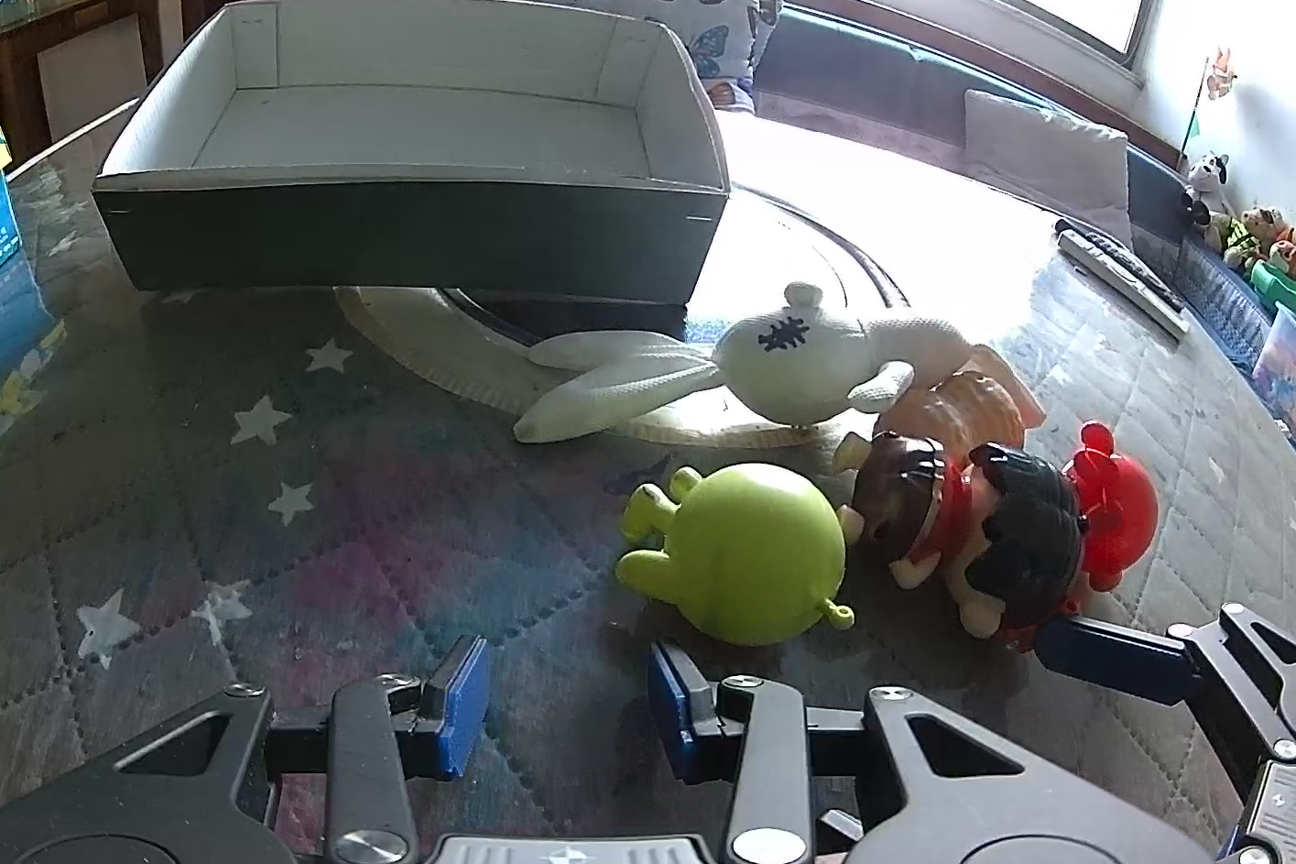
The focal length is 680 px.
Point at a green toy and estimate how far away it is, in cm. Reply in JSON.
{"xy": [751, 561], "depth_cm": 16.0}
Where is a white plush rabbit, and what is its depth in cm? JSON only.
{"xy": [807, 362], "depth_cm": 22.6}
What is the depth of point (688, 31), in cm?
140.2
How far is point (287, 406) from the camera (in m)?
0.238
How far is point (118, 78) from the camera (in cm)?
180.7
